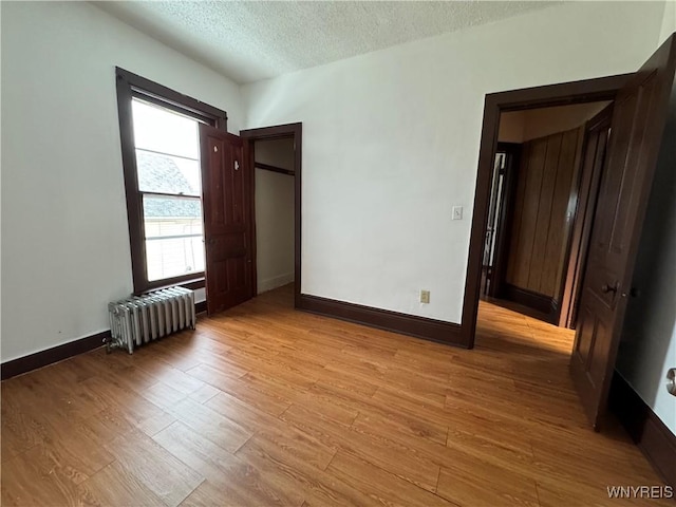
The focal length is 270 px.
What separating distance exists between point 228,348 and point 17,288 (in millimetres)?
1481

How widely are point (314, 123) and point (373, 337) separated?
7.69 ft

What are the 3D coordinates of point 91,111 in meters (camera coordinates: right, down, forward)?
(-1.97, -1.14, 2.15)

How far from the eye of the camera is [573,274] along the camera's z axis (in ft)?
9.32

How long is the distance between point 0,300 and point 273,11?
2.80 meters

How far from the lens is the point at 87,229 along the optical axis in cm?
220

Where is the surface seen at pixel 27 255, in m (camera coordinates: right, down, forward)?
(-2.19, 0.01, 1.90)

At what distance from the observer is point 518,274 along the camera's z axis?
3742 mm

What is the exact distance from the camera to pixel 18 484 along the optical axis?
1.17 metres

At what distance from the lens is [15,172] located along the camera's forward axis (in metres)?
1.81

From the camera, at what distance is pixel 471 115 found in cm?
226

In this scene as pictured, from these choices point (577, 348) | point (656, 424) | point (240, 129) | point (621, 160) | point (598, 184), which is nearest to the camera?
point (656, 424)

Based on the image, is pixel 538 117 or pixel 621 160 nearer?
pixel 621 160

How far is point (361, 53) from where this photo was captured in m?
2.59

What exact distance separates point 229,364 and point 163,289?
1205 mm

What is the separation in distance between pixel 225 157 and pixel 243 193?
18.5 inches

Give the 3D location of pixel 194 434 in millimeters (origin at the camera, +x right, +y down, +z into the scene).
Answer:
(-778, 985, 1464)

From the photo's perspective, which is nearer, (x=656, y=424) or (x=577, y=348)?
(x=656, y=424)

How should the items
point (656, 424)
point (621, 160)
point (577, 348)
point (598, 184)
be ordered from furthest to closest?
1. point (598, 184)
2. point (577, 348)
3. point (621, 160)
4. point (656, 424)

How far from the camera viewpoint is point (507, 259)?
3877 mm

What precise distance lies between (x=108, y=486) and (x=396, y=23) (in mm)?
3375

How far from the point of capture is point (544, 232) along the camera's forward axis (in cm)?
340

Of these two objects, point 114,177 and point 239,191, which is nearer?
point 114,177
